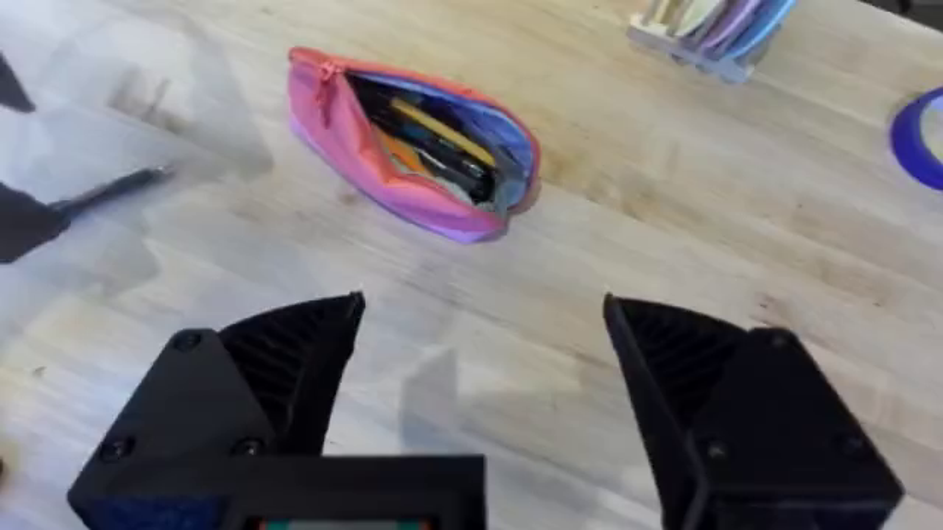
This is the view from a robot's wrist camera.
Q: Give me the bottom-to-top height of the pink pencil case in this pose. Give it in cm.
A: 9.4 cm
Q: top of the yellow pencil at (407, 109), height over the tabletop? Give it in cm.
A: 4.6 cm
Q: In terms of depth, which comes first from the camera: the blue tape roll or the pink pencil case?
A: the pink pencil case
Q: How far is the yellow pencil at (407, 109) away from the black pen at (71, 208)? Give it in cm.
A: 29.8 cm
